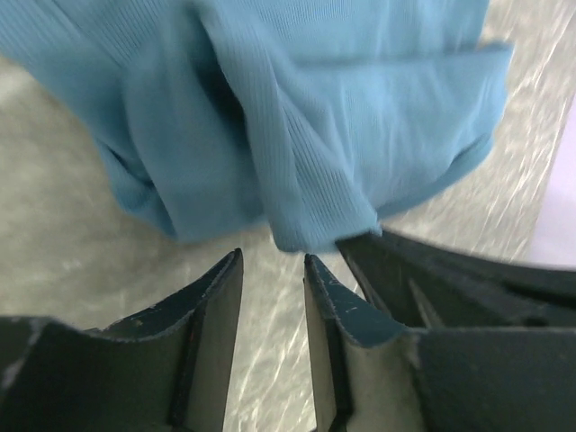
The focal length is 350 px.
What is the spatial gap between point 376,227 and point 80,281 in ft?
0.43

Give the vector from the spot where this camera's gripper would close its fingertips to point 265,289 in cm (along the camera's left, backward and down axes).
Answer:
(0.7, -7.8, 2.8)

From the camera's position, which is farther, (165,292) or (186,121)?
(165,292)

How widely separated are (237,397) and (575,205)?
61.9cm

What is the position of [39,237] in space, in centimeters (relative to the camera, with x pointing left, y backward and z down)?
(9.8, -13.8, 0.7)

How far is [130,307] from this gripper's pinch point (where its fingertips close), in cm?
7.9

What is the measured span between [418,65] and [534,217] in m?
0.48

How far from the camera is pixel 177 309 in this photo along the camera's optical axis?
8.5 cm

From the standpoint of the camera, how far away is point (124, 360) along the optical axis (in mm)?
47

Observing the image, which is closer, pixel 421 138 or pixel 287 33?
pixel 287 33

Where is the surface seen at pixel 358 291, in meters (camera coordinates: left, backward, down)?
(-0.060, -0.296, 0.061)

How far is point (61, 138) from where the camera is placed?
0.13m

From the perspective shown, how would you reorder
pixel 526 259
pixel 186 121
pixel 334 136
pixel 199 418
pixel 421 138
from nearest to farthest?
pixel 199 418
pixel 186 121
pixel 334 136
pixel 421 138
pixel 526 259

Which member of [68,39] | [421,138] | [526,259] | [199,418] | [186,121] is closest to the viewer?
[199,418]

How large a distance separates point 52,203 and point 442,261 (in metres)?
0.16

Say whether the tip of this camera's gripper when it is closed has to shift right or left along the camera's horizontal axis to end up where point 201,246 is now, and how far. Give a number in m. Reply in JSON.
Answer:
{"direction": "left", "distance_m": 0.040}

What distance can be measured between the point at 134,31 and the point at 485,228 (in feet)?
1.50

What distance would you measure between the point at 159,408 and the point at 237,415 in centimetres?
20.8

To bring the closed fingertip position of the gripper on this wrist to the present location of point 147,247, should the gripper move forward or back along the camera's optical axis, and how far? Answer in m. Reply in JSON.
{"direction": "forward", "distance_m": 0.019}

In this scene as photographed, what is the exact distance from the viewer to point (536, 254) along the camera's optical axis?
2.066 feet

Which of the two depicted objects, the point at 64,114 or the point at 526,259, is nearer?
the point at 64,114

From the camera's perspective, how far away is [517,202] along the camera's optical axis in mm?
504

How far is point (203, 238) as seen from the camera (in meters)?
0.16

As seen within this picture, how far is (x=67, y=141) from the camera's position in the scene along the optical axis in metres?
0.14

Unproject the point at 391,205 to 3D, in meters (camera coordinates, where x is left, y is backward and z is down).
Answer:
(-0.080, -0.267, -0.010)

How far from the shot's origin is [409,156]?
236 mm

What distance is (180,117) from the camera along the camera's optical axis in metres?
0.13
